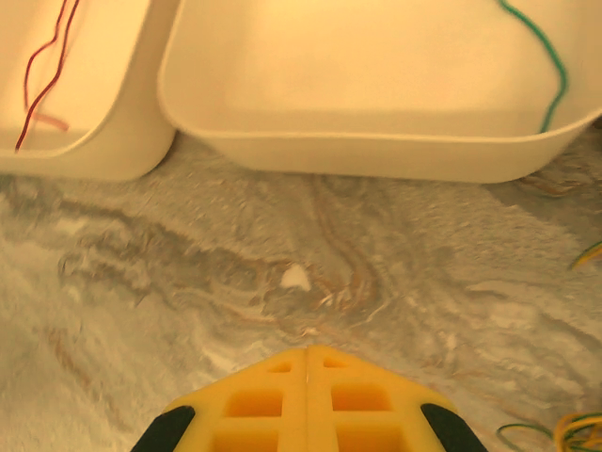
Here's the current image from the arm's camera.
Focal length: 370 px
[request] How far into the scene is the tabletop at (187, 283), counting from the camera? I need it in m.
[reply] 0.279
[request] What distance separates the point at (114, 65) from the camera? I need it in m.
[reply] 0.368
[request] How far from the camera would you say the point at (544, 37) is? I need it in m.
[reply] 0.238
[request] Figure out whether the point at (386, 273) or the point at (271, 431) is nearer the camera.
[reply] point at (271, 431)
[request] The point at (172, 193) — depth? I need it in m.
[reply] 0.307
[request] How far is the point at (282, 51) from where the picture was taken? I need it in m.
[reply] 0.304
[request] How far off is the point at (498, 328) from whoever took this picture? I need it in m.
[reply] 0.207
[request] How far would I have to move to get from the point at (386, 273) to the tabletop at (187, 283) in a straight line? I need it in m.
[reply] 0.148
